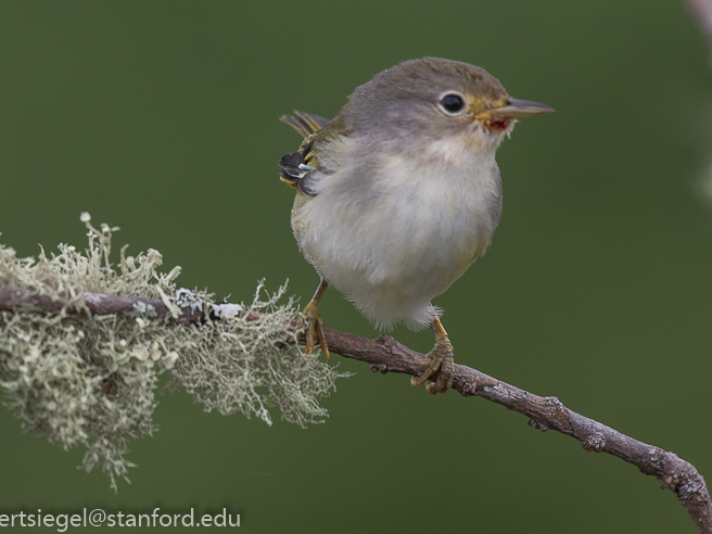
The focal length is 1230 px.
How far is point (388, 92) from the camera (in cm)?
22.2
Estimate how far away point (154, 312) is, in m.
0.177
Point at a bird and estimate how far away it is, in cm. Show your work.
Position in the image: (402, 193)
Opposite edges: (327, 359), (441, 60)
Size in pixels = sqrt((441 - 327)^2 + (359 - 60)^2) = 320 px
Actual size: about 5.6 cm
Distance from the camera = focal length * actual size / size in pixels = 1230 * 5.6 / 320 = 21.5 cm
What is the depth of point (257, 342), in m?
0.190
